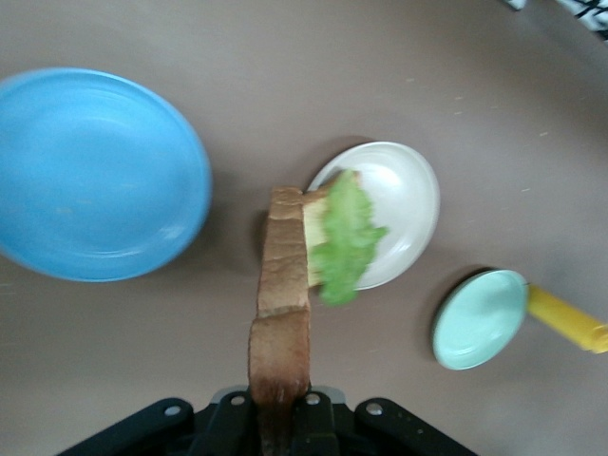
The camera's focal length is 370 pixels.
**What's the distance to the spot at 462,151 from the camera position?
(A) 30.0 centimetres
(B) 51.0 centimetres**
(B) 51.0 centimetres

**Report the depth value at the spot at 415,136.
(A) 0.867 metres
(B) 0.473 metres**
(B) 0.473 metres

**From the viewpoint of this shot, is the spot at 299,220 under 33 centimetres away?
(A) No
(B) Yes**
(B) Yes

